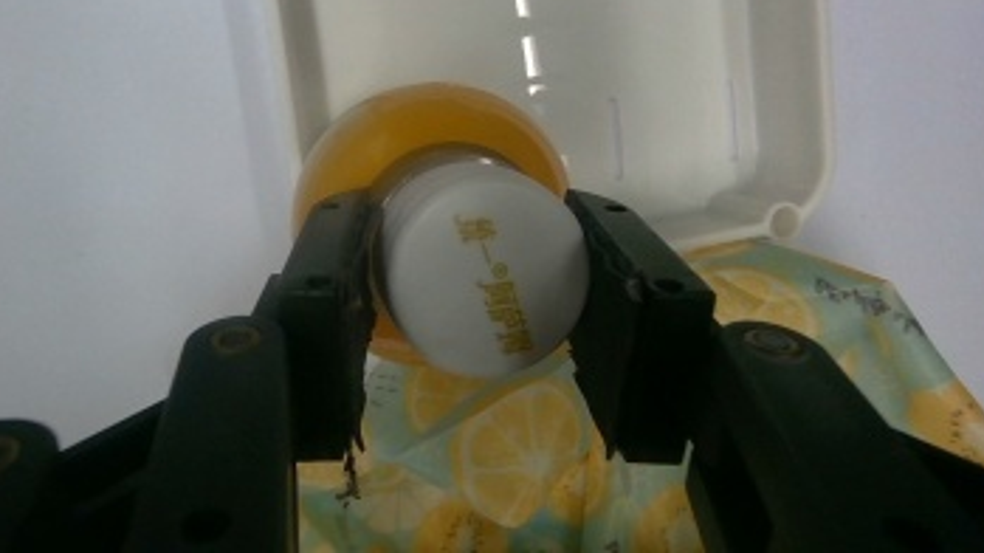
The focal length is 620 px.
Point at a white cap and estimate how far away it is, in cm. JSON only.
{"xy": [483, 238], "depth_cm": 8.9}
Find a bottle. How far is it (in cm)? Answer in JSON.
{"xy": [477, 280], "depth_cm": 8.9}
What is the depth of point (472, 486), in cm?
17.6
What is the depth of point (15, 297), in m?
0.234
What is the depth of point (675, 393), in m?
0.078
